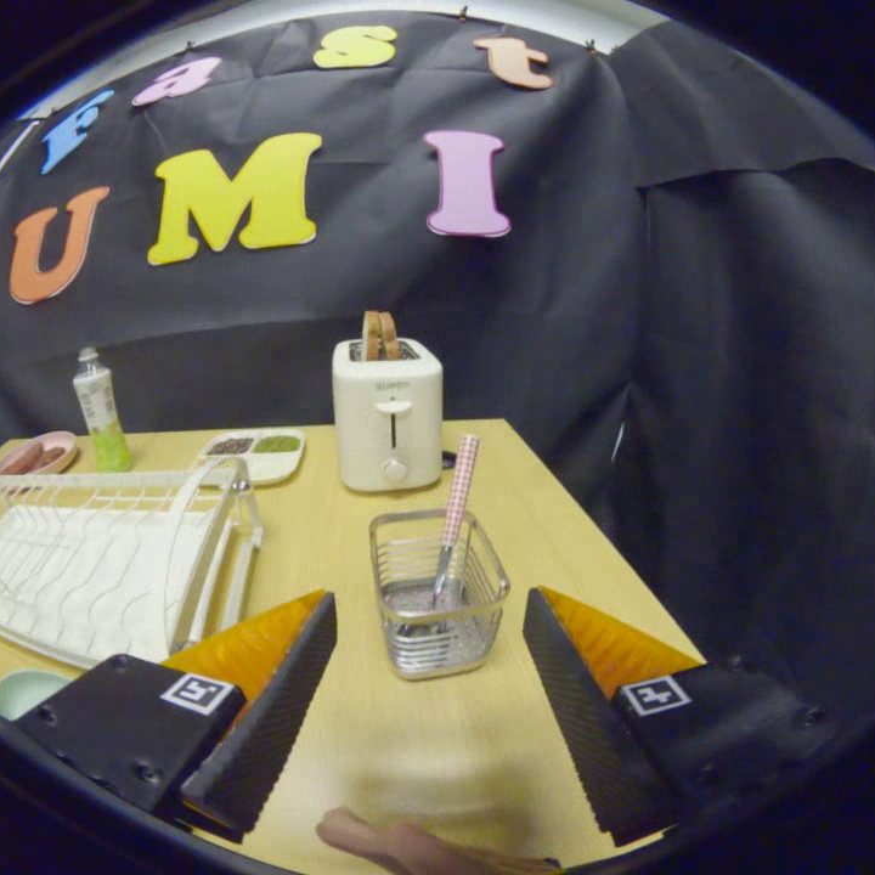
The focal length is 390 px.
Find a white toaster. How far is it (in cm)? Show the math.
Pixel: (385, 387)
Edges: (334, 416), (441, 413)
Apparent span = √((441 - 334)² + (416 - 413)²) = 107 px
Physical span ≈ 11.9 cm
Distance = focal length × physical span / apparent span = 390 × 11.9 / 107 = 43.4 cm
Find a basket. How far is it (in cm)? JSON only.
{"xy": [451, 654], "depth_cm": 23.0}
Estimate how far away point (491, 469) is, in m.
0.544
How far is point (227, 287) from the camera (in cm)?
60.7
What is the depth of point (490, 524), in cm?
41.5
